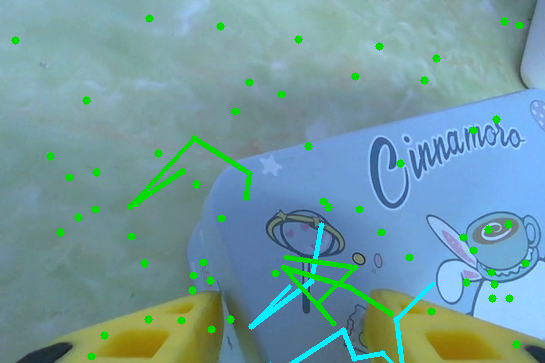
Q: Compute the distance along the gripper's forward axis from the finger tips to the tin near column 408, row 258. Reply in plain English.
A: The tin near column 408, row 258 lies ahead of the gripper tips, along the gripper axis, by 0.011 metres.
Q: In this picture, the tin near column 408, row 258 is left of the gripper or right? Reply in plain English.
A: Relative to the end effector, the tin near column 408, row 258 falls on the right.
